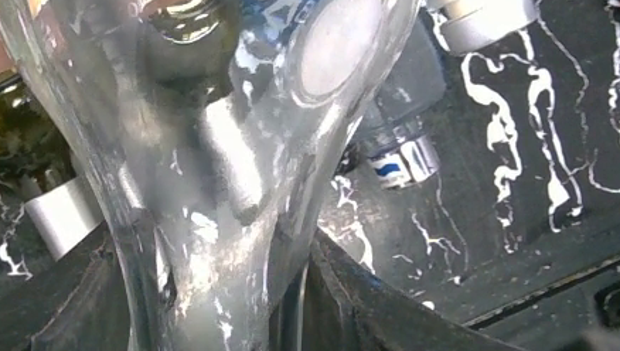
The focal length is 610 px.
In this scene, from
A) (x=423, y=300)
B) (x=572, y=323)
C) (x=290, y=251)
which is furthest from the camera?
(x=572, y=323)

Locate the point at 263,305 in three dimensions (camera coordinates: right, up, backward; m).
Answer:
(-0.009, -0.023, -0.110)

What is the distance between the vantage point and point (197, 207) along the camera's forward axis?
0.337 feet

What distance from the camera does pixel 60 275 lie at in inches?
3.90

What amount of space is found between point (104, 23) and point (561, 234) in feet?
1.36

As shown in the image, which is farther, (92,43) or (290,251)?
(290,251)

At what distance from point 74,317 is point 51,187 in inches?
8.10

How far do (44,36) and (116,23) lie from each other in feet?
0.04

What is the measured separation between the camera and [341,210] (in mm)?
389

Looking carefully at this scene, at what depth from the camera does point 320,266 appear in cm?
11.2

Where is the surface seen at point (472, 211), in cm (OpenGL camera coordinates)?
(10.4, -2.3, -42.2)

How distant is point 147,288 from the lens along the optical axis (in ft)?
0.35

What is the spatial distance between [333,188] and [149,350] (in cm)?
28.2

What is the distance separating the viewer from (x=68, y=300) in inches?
3.50

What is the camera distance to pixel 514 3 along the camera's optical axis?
22.8 centimetres

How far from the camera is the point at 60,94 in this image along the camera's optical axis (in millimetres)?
96

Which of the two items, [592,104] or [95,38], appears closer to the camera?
[95,38]

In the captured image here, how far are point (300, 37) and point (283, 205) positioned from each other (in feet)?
0.10

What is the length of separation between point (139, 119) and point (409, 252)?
12.87 inches

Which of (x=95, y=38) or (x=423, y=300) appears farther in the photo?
(x=423, y=300)

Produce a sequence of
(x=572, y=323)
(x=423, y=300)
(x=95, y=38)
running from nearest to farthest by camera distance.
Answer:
(x=95, y=38), (x=423, y=300), (x=572, y=323)

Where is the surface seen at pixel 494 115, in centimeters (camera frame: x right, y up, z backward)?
(12.1, 4.1, -42.8)

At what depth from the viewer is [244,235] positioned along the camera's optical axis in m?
0.11
